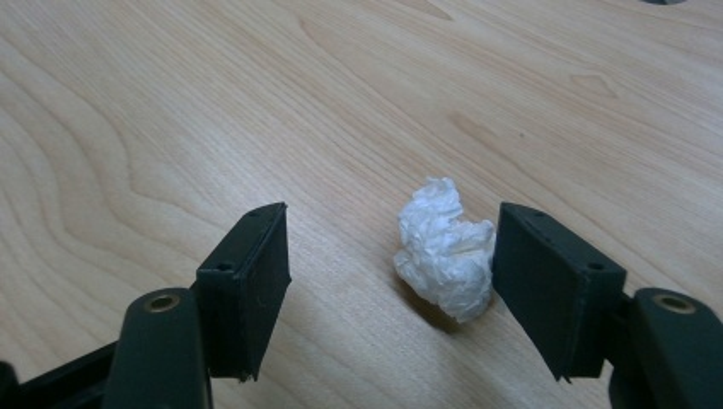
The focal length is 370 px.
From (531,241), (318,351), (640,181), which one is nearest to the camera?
(531,241)

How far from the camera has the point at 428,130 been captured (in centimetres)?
15.2

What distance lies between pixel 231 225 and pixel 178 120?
57 millimetres

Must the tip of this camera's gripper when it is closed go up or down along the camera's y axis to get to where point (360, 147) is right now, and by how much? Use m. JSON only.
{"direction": "up", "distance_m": 0.029}

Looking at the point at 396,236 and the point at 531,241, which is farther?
the point at 396,236

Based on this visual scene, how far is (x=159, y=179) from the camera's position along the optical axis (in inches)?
5.51

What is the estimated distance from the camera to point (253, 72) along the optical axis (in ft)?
0.547

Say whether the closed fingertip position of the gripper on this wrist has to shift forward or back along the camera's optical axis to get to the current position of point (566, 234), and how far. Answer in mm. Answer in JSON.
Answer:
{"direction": "back", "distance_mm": 34}

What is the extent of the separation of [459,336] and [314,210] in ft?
0.211

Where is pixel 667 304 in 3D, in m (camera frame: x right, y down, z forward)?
(0.053, 0.017, 0.063)

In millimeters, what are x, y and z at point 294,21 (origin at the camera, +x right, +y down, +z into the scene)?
(-33, -91, 184)

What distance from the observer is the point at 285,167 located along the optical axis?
143 millimetres

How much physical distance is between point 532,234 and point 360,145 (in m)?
0.084

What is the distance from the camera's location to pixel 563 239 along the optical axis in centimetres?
7.6

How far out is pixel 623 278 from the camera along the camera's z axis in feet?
0.215

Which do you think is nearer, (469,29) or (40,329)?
(40,329)

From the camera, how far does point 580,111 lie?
0.518 ft

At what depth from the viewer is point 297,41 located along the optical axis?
6.96 inches

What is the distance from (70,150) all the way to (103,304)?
6.8cm

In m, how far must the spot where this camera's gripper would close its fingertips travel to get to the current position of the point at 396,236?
0.019

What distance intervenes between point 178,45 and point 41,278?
115 millimetres

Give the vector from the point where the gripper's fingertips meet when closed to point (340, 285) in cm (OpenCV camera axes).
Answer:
(-1.6, 2.0, 1.0)

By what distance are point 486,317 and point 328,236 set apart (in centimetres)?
5.9

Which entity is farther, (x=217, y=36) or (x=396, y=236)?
(x=217, y=36)

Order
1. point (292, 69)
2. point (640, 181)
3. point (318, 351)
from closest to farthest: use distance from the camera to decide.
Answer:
point (318, 351)
point (640, 181)
point (292, 69)

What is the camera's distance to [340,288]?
0.398 feet

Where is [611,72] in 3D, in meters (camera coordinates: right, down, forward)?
(0.115, -0.061, 0.169)
